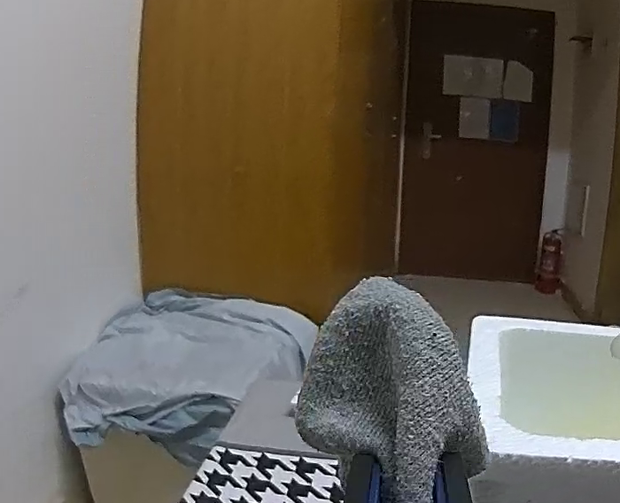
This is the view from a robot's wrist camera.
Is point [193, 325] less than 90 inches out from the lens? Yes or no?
Yes

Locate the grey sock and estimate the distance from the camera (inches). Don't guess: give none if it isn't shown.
[392, 395], 4 inches

